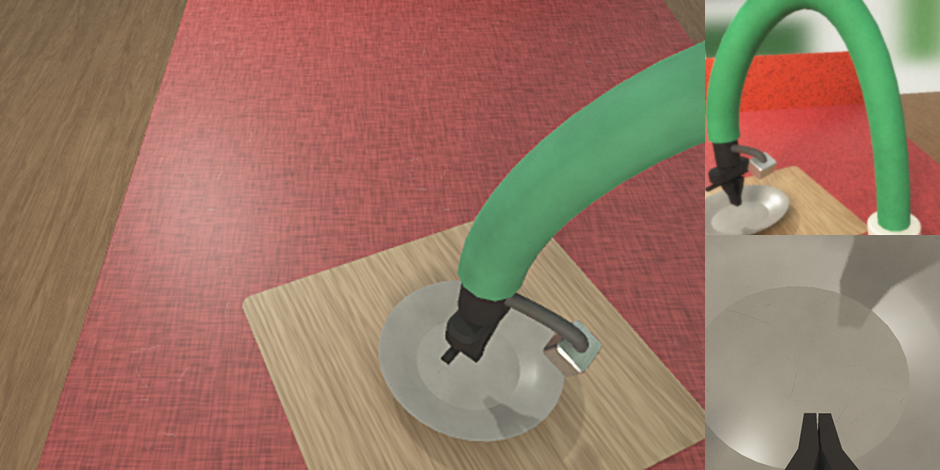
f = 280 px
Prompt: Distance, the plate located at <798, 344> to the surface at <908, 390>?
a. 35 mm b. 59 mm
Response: b. 59 mm

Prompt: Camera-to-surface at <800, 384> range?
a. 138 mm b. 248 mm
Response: a. 138 mm

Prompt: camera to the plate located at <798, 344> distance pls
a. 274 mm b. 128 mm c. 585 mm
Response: b. 128 mm

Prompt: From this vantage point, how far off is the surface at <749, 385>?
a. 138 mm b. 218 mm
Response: a. 138 mm

